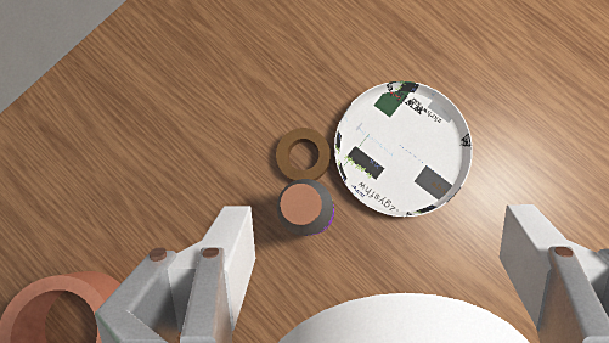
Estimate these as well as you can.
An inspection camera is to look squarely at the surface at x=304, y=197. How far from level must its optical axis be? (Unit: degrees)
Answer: 90
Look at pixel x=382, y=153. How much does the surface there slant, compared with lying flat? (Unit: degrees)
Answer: 0
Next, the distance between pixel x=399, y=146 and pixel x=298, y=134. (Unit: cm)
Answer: 10
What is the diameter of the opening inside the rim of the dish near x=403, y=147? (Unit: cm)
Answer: 13
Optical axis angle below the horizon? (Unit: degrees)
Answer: 81
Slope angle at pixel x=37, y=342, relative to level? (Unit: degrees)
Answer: 90
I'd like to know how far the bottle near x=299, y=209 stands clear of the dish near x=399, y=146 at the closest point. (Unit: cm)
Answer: 2
